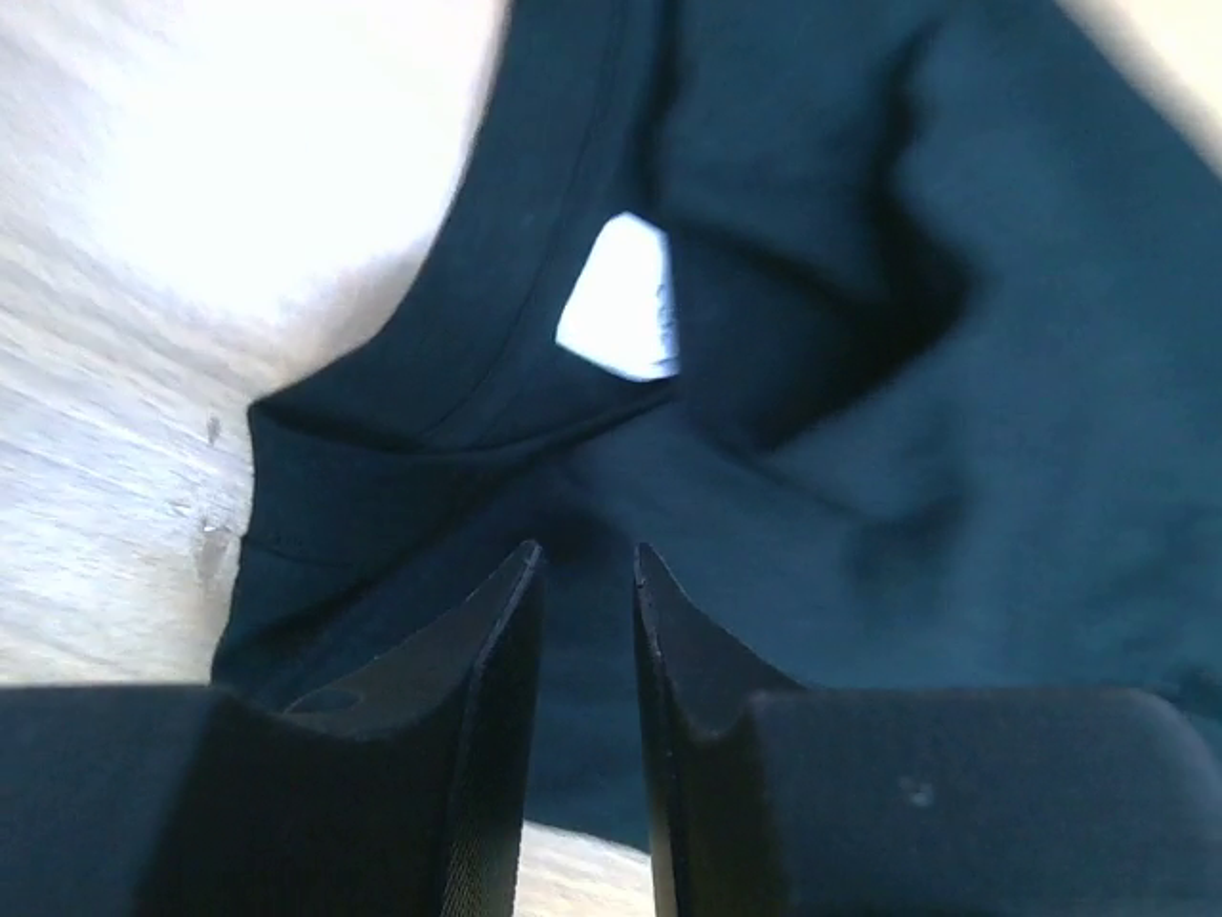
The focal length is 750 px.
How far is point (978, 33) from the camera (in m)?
0.176
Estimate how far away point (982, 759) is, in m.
0.032
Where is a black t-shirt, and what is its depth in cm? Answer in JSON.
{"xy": [927, 457], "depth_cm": 18.5}
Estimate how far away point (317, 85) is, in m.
0.144
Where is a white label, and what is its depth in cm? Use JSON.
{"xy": [617, 323], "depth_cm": 17.1}
